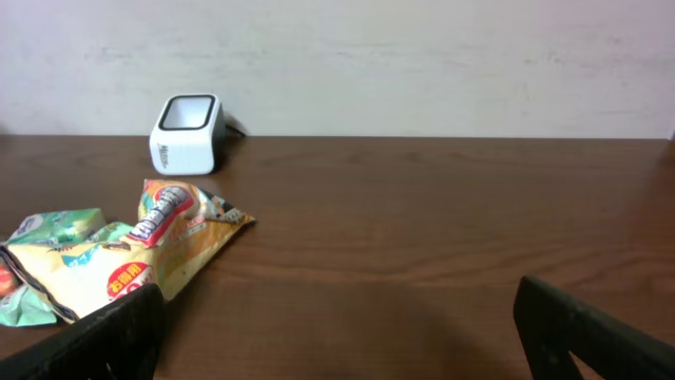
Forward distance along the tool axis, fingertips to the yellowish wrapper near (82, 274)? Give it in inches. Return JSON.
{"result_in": 4.3}
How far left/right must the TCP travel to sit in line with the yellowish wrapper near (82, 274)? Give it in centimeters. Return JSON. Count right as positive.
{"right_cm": -16.9}
